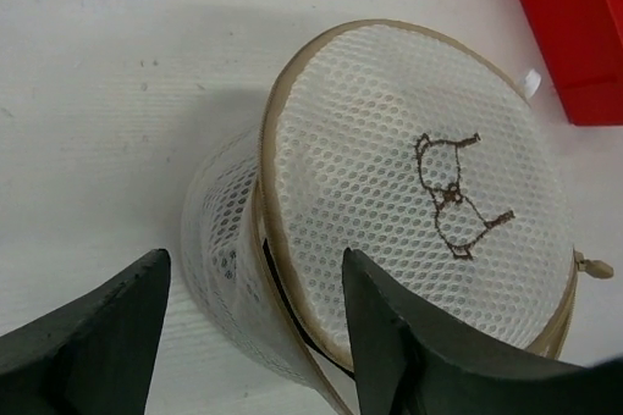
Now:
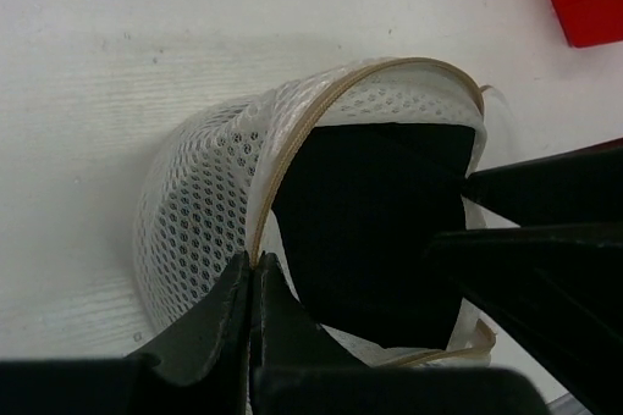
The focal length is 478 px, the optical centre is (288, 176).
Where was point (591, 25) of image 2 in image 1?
[588, 107]
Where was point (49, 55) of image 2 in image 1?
[79, 160]
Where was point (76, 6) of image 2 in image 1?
[103, 117]
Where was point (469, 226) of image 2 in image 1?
hidden
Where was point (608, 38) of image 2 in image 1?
[604, 121]
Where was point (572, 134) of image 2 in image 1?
[569, 208]
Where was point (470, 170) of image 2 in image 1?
moved
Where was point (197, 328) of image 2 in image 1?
on the gripper
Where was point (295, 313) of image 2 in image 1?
on the gripper
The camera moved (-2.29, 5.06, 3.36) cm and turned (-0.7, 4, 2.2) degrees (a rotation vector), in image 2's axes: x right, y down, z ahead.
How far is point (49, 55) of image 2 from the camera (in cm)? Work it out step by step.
In image 1: (79, 160)
Lens distortion: small
Corrected for the turn = (79, 160) rotated by (0.7, -4, -2.2) degrees = (37, 162)
Shift in y = 162 − 55 = 107 px
Pixels from centre = 162 − 176 = -14 px
Depth = (focal length × move down − pixels from centre × move ahead) ÷ shift = (478 × 5.06 − (-14) × 3.36) ÷ 107 = (2418.68 − (-47.04)) ÷ 107 = 2465.72 ÷ 107 = 23.0 cm
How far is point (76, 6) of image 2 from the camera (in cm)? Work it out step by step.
In image 1: (103, 117)
Lens distortion: small
Corrected for the turn = (103, 117) rotated by (0.7, -4, -2.2) degrees = (61, 117)
Shift in y = 117 − 6 = 111 px
Pixels from centre = 117 − 176 = -59 px
Depth = (focal length × move down − pixels from centre × move ahead) ÷ shift = (478 × 5.06 − (-59) × 3.36) ÷ 111 = (2418.68 − (-198.24)) ÷ 111 = 2616.92 ÷ 111 = 23.6 cm
